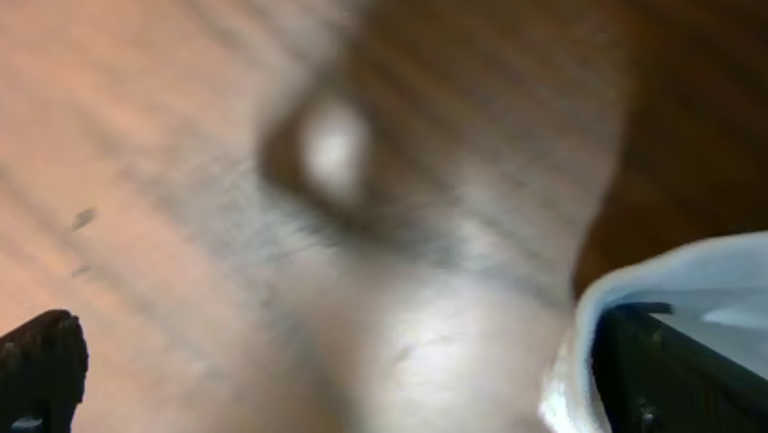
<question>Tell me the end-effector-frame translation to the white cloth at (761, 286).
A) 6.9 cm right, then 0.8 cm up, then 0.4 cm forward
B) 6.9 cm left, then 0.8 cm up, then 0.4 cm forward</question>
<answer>A) 6.9 cm right, then 0.8 cm up, then 0.4 cm forward</answer>
